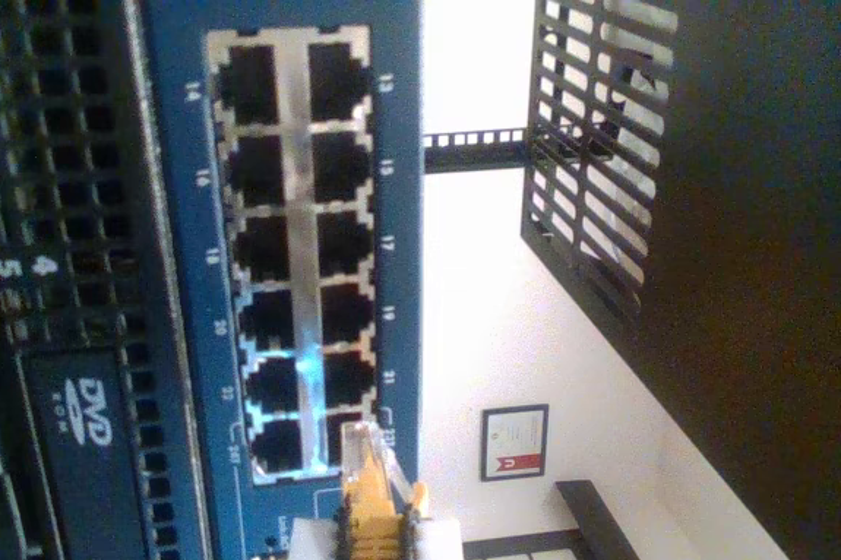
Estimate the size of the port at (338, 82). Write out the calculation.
True size: about 1.1 cm
Edges: (337, 44), (340, 119)
Size in the image = sqrt((340 - 337)^2 + (119 - 44)^2) = 75 px
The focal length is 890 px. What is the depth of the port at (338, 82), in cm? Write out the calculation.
Distance = focal length * true size / size in the image = 890 * 1.1 / 75 = 13.1 cm
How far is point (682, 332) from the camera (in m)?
0.383
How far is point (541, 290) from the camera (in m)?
3.713
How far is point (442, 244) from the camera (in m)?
3.461
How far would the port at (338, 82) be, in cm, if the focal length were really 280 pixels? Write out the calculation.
Distance = focal length * true size / size in the image = 280 * 1.1 / 75 = 4.1 cm
